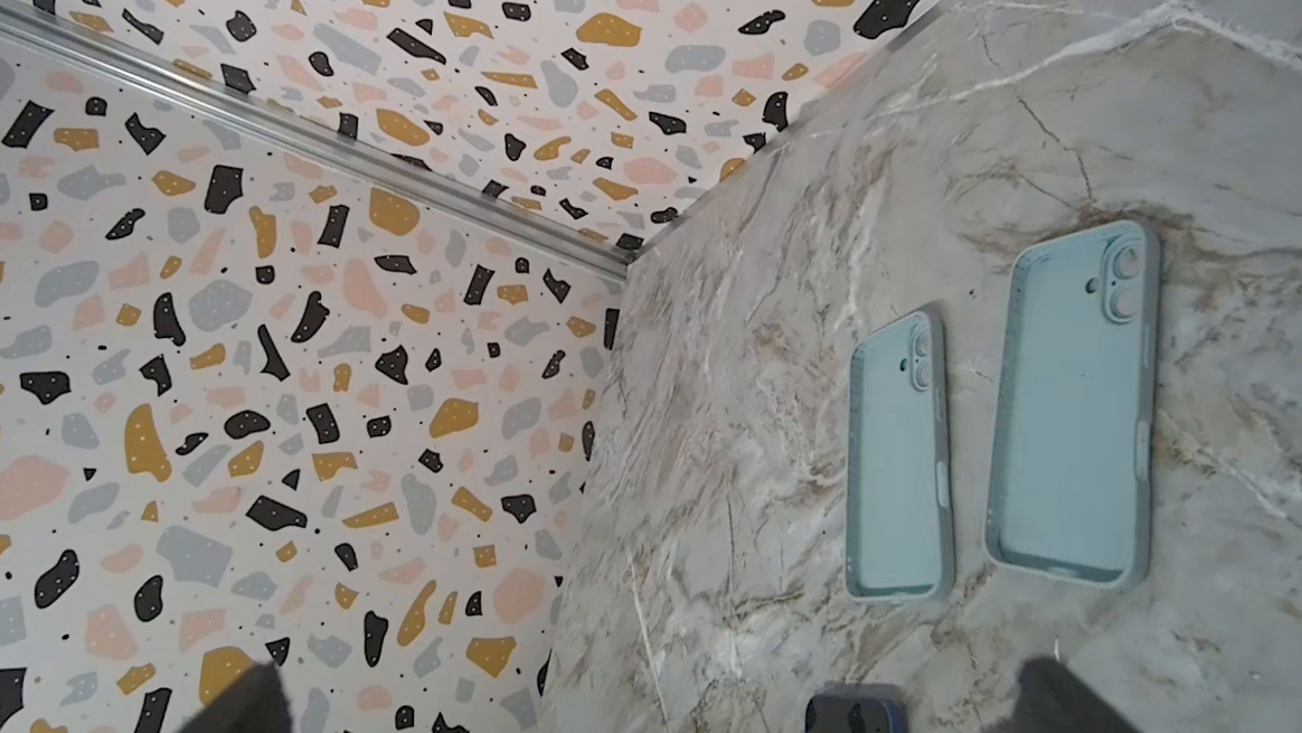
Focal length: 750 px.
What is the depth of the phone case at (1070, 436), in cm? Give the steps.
Actual size: about 15.1 cm
Endpoints: (1065, 579), (1079, 232)
Apparent size = sqrt((1079 - 1065)^2 + (579 - 232)^2) = 347 px
Depth = focal length * actual size / apparent size = 750 * 15.1 / 347 = 32.6 cm
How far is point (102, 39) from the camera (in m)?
0.828
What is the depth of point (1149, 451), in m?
0.306
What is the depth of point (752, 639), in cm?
50.3
